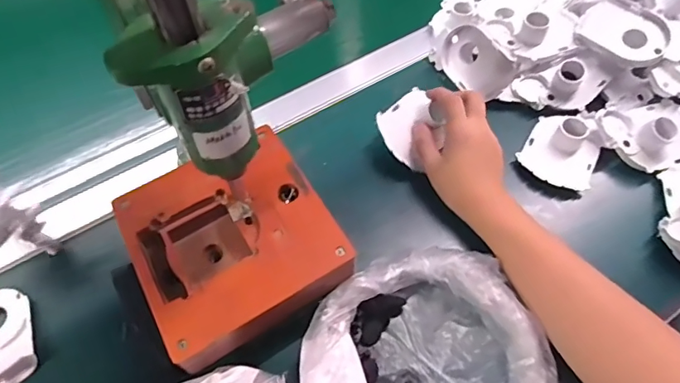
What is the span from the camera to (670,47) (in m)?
0.488

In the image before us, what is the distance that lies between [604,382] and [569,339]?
0.112 feet

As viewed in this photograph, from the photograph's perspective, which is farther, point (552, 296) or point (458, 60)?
point (458, 60)

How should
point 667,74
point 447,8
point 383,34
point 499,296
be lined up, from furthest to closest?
point 383,34 > point 447,8 > point 667,74 > point 499,296

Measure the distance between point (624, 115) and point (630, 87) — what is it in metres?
0.047

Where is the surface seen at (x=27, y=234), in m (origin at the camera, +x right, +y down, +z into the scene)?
(-0.277, 0.037, 0.428)

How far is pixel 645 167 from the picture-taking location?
473 millimetres

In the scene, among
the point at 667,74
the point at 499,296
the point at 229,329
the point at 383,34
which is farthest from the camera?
the point at 383,34

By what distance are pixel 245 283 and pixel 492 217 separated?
21.8 cm

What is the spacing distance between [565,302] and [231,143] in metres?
0.283

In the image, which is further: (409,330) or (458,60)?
(458,60)

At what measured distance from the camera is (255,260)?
0.381 m

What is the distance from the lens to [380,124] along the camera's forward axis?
473mm

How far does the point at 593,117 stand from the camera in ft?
1.614

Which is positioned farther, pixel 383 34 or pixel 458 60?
pixel 383 34

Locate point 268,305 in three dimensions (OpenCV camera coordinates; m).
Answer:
(-0.054, 0.085, 0.374)

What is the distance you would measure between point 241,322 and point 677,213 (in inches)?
15.23

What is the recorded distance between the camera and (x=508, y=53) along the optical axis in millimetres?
491

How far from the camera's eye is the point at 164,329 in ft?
1.156

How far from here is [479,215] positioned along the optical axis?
43.8 cm

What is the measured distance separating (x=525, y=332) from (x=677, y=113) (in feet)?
0.947

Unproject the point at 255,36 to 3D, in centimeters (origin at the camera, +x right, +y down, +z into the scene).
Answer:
(-4.8, -8.9, 27.1)

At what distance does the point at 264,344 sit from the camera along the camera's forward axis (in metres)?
0.449
